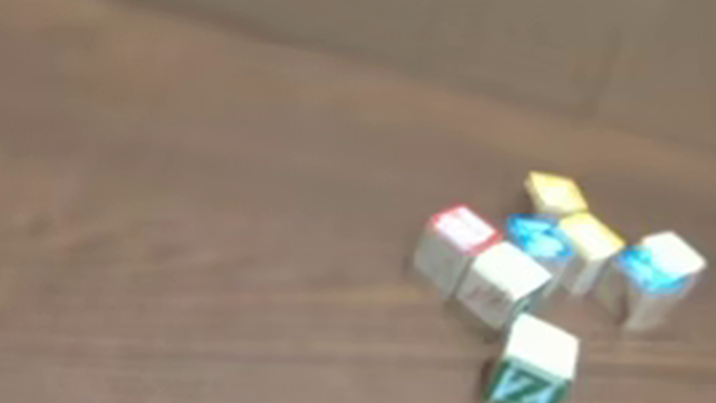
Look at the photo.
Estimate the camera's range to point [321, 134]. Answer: Around 53.4 centimetres.
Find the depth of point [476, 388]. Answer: Around 39.5 centimetres.
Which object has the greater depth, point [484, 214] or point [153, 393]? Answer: Point [484, 214].
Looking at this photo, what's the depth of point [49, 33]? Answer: Around 53.2 centimetres.
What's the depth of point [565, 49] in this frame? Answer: Around 65.3 centimetres.
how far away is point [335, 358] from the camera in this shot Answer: Around 38.2 centimetres.
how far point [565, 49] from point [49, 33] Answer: Around 36.5 centimetres.
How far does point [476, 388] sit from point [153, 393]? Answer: Around 14.5 centimetres.
